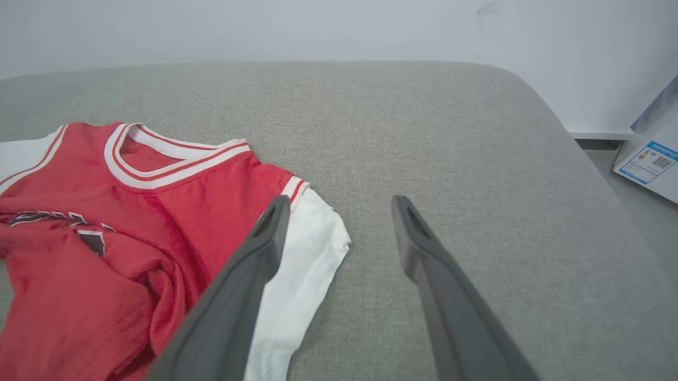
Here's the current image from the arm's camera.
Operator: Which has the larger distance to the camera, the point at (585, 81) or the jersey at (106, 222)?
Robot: point at (585, 81)
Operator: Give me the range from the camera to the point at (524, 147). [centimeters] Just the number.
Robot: 27.1
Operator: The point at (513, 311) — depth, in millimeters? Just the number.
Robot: 170
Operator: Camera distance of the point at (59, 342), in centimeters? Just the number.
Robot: 13.1
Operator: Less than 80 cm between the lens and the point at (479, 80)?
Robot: Yes
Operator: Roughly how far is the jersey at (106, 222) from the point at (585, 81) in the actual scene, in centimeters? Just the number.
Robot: 91.1
